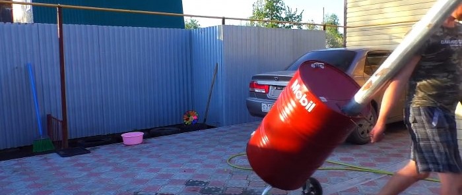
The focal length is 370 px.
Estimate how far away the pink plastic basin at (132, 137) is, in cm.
606.2
